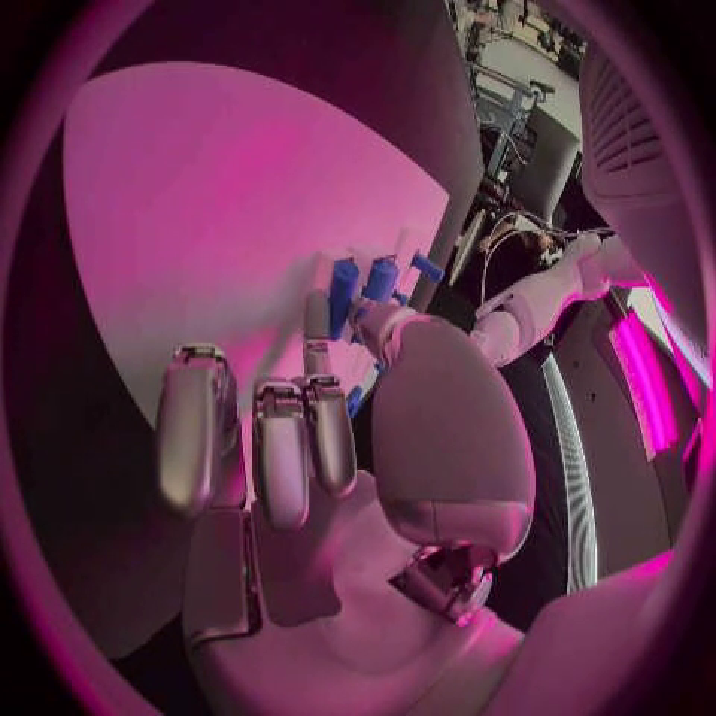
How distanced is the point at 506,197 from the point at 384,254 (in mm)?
667

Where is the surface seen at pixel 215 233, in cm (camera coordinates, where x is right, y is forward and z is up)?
(-5.2, 6.0, 3.8)

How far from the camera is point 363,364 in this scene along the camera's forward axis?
12.52 inches

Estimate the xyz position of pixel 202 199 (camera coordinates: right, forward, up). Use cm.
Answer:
(-5.2, 4.9, 4.4)

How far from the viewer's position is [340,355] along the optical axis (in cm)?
21.8

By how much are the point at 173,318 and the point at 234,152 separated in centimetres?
5.5

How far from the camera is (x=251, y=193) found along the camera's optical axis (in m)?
0.063

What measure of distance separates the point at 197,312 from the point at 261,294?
3.4 cm

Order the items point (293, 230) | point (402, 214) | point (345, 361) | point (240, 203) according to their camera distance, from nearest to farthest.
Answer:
1. point (240, 203)
2. point (293, 230)
3. point (402, 214)
4. point (345, 361)

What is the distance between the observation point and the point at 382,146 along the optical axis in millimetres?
101

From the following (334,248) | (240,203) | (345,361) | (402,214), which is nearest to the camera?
(240,203)

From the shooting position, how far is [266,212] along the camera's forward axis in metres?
0.073

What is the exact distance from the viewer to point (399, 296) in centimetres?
23.6

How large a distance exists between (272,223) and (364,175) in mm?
66

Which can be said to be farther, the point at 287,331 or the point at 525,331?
the point at 525,331

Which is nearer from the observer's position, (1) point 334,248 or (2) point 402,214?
(1) point 334,248

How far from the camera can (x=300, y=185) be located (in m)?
0.079

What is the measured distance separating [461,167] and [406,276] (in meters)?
0.187

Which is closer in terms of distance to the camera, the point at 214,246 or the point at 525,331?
the point at 214,246

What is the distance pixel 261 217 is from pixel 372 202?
0.084 meters

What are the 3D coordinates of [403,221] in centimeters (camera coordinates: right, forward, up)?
(4.9, 17.5, 10.6)

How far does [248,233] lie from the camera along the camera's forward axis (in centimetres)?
7.2

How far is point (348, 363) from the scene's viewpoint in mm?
254
